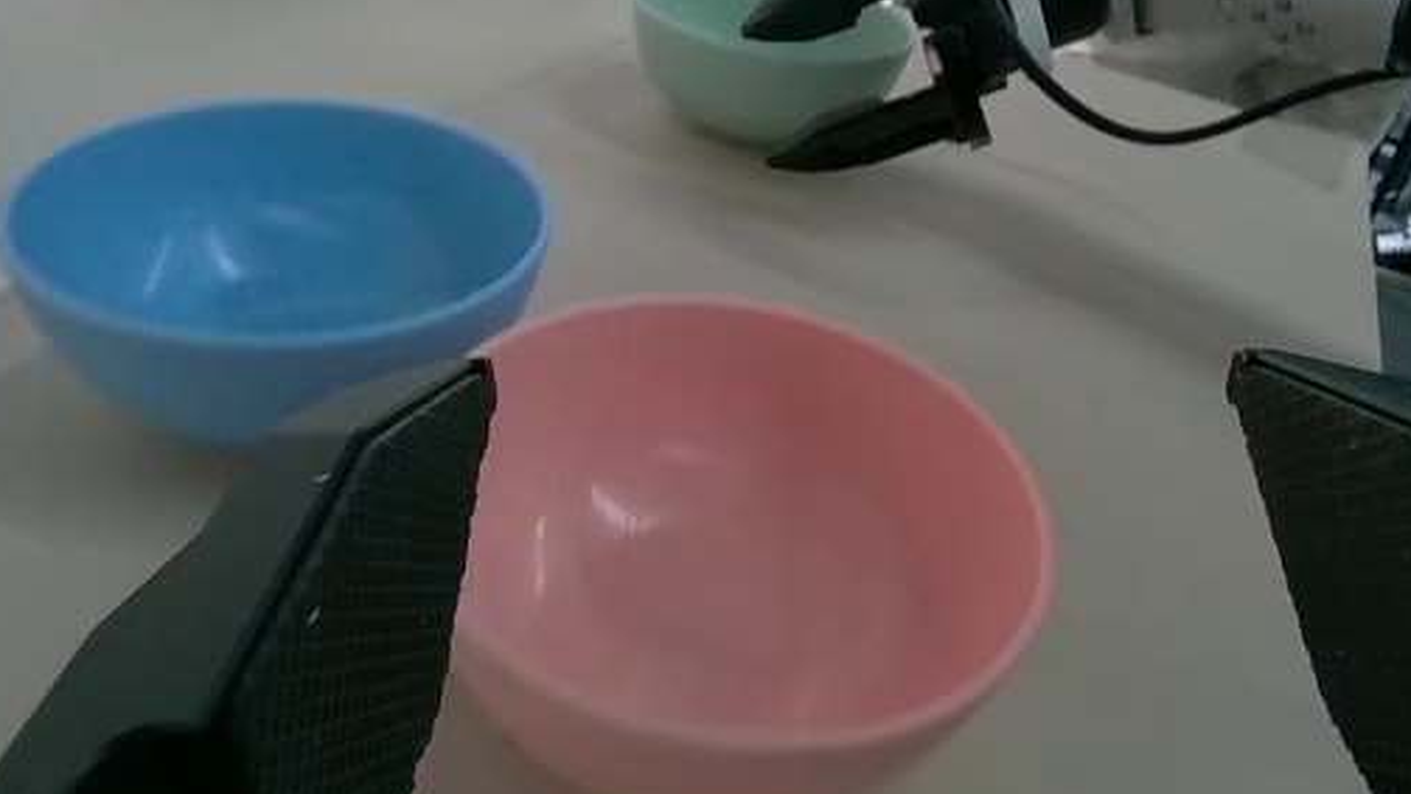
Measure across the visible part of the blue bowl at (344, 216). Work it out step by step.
Actual size ≈ 12.9 cm
Opposite edges: (49, 338), (503, 151)
Size in pixels = √((503 − 49)² + (338 − 151)²) = 491 px
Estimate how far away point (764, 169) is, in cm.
48.2
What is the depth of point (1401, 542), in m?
0.077
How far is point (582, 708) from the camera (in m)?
0.175
